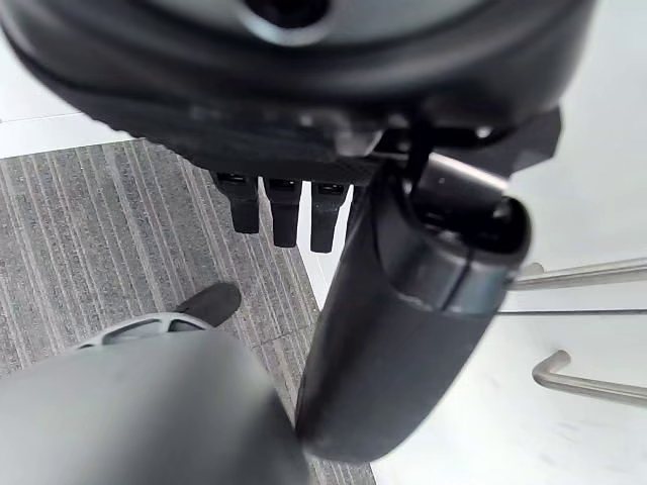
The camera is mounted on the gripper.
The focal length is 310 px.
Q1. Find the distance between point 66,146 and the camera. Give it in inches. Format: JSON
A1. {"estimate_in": 21.8}

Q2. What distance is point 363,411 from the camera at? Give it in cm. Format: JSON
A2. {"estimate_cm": 7.4}

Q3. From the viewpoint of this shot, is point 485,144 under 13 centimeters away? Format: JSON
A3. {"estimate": true}

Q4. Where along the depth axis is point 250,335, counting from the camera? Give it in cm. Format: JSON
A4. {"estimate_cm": 60.9}

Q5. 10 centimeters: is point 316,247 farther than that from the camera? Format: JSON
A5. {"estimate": true}

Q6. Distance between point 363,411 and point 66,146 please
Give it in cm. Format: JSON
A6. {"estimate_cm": 72.9}

